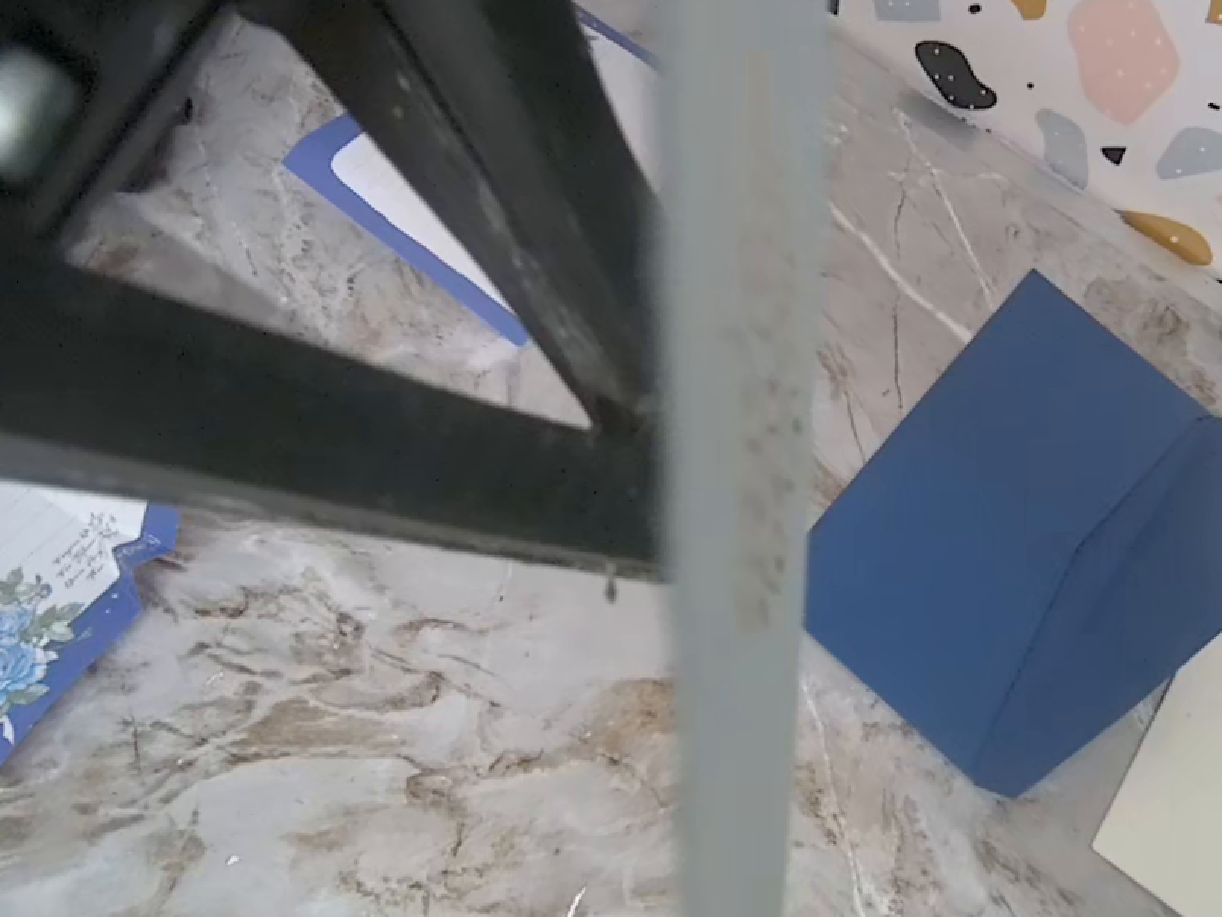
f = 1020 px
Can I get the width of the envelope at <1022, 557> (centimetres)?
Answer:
14.9
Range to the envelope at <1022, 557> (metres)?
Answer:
0.439
